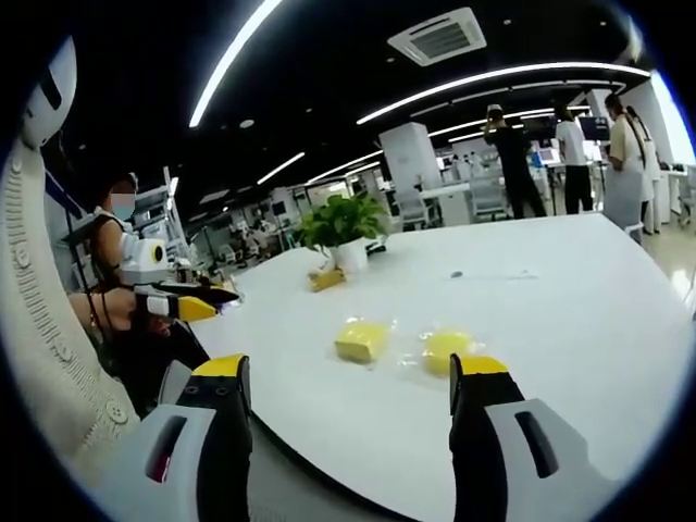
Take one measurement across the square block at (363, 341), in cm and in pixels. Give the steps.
True size ≈ 9.4 cm
Edges: (337, 338), (384, 345)
Apparent size = √((384 - 337)² + (345 - 338)²) = 48 px
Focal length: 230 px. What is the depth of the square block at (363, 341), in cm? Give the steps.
Distance = focal length × true size / apparent size = 230 × 9.4 / 48 = 45.0 cm
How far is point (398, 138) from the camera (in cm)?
501.2
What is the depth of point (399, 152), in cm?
510.2
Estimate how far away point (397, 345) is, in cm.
43.5
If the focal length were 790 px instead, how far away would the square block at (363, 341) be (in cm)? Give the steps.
Distance = focal length × true size / apparent size = 790 × 9.4 / 48 = 154.7 cm
